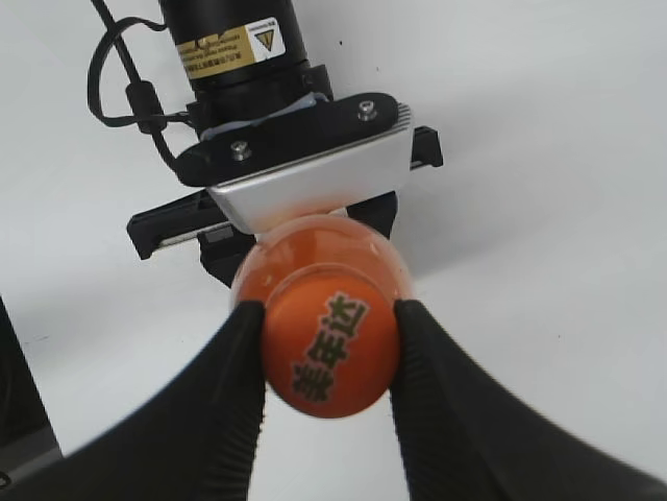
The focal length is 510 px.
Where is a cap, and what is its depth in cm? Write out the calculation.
Position in the image: (331, 355)
Edges: (330, 270), (330, 418)
Size in pixels = 418 - 270 = 148 px
Physical size ≈ 3.0 cm
Distance from the camera = focal length · physical size / size in pixels = 510 · 3.0 / 148 = 10.3 cm
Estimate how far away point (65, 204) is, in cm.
33.6
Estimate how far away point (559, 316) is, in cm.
35.1
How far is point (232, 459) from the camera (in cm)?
8.1
